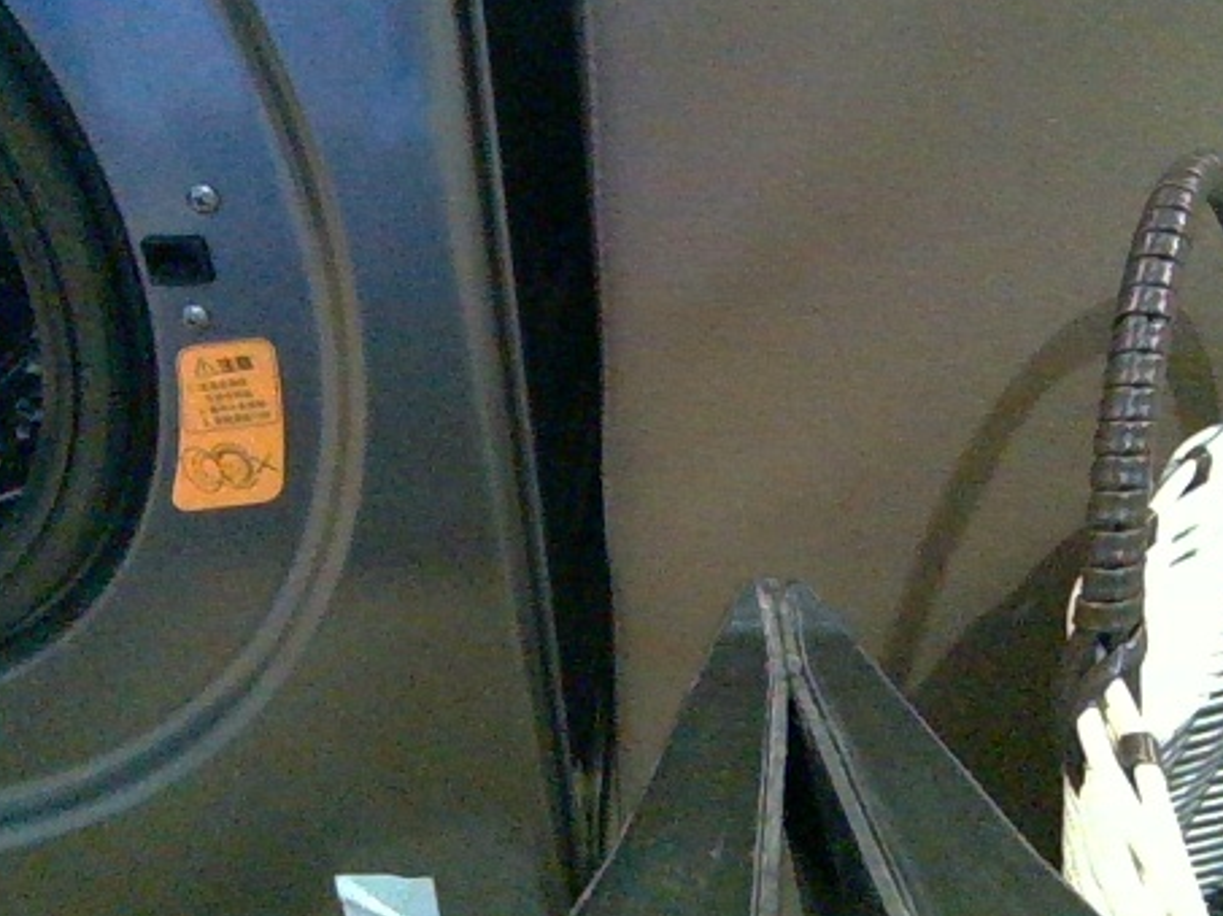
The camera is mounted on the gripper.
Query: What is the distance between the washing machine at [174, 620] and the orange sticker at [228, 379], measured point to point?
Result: 106 mm.
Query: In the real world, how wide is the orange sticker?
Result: 33 mm.
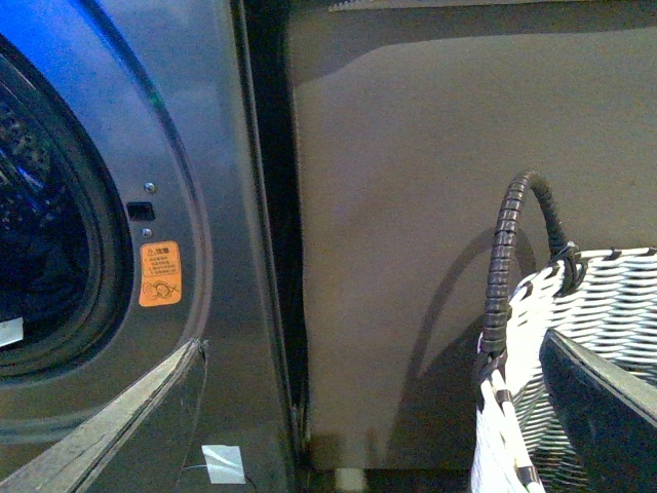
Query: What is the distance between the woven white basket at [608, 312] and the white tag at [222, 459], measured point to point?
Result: 413 mm.
